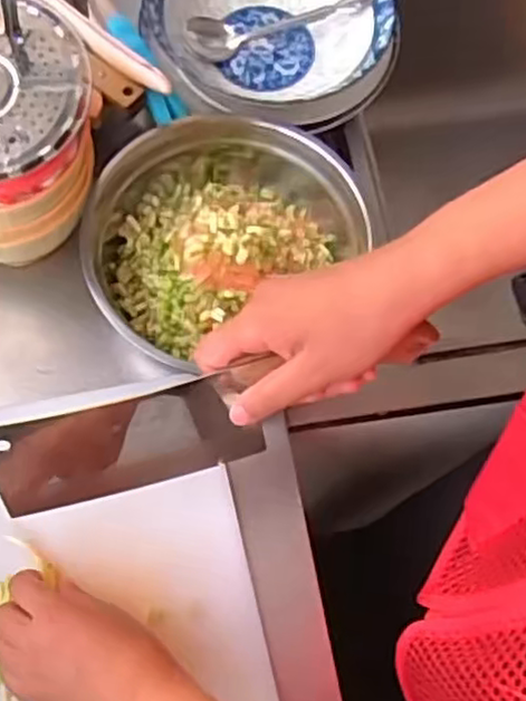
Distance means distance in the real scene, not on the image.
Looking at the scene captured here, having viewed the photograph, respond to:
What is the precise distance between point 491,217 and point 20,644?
36.5 cm

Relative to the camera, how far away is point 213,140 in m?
0.643

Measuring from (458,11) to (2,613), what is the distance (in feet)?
2.601

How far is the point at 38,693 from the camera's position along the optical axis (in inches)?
16.61

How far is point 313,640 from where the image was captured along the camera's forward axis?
0.529 meters

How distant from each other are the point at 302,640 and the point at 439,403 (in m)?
0.227

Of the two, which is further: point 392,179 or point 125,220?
point 392,179

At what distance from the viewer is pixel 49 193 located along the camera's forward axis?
1.731 feet

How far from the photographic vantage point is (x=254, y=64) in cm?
69.9

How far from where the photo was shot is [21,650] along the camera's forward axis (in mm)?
428

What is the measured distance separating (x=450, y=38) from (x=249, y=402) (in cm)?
66.5

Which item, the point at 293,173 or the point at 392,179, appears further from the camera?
the point at 392,179

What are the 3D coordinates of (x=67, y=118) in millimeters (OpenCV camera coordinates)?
(-134, -152, 510)

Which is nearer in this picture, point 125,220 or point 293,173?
point 125,220

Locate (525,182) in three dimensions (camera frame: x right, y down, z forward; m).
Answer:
(0.123, -0.076, 0.396)

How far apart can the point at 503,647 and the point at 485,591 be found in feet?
0.190

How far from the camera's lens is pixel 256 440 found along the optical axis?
0.480m

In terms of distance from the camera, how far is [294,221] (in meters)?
0.644

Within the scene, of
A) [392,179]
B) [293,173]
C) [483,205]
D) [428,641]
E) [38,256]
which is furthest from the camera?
[392,179]

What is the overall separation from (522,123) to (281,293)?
29.33 inches

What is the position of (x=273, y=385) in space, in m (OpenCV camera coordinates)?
(0.004, 0.022, 0.407)

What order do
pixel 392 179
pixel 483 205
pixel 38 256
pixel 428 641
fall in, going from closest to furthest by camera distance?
pixel 483 205 < pixel 428 641 < pixel 38 256 < pixel 392 179

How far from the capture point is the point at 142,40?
25.41 inches
